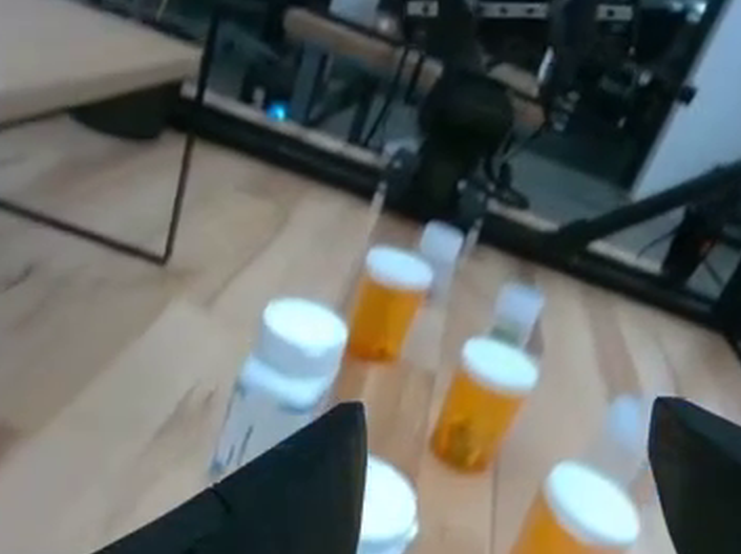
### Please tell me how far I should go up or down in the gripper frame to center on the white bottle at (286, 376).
down: 7.2 cm

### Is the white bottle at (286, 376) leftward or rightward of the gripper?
left

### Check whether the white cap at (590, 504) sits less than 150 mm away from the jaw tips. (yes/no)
no

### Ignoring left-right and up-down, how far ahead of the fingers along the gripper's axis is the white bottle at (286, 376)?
about 17.3 cm

